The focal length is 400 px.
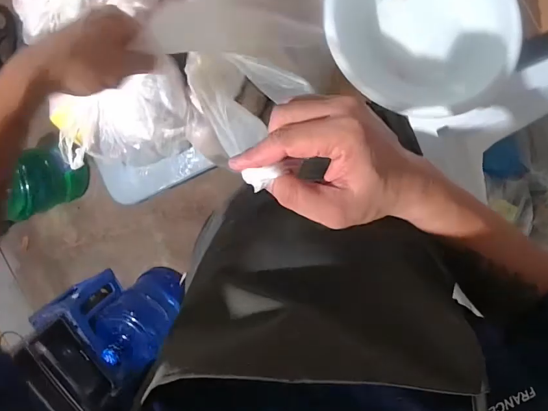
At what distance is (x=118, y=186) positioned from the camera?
71.0 cm

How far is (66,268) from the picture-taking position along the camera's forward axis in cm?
175.6

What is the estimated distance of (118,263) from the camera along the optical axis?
1.669 m

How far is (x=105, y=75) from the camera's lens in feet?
0.977

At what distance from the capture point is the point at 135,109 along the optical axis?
0.555m

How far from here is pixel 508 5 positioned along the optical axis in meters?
0.420

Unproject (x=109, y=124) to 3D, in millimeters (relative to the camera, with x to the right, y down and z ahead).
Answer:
(-255, -122, 577)

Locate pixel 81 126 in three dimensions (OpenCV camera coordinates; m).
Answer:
(-0.308, -0.120, 0.579)

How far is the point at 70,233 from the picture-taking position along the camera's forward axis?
167.4cm

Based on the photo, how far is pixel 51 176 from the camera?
4.691 ft

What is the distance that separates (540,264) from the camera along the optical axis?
30.4 centimetres

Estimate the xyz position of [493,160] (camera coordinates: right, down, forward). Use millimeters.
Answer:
(552, -105, 900)
